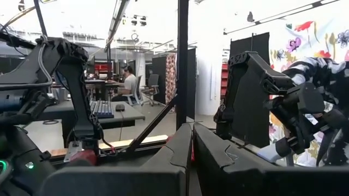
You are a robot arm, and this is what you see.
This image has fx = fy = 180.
How far back from the lens is the flowered curtain @ (322,38)? A rough figure will do. Don't use digits.
=> one hundred seventy-two centimetres
What depth would a depth sensor at the camera report for the seated person @ (129,87)? A rough figure will do. Don't use digits.
=> four hundred eighteen centimetres
which of point (57,160) and point (170,13) does the camera see from farther away
=> point (170,13)
Tell me how far into the scene point (209,80) sits, measured from the camera. A rough figure will do. Don't use digits.
=> four hundred sixty-eight centimetres
Give the range difference of point (195,44) relative to point (245,120). A rough figure will do. Don't use digits.
=> one hundred sixty-two centimetres
